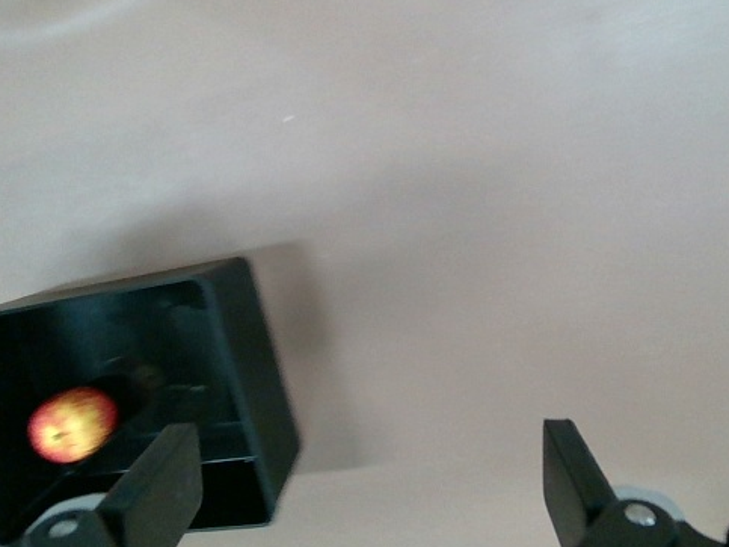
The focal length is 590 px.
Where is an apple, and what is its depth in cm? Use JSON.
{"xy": [73, 422], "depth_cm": 53.1}
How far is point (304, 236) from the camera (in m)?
0.57
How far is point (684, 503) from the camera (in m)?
0.55
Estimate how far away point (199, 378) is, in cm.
58.9
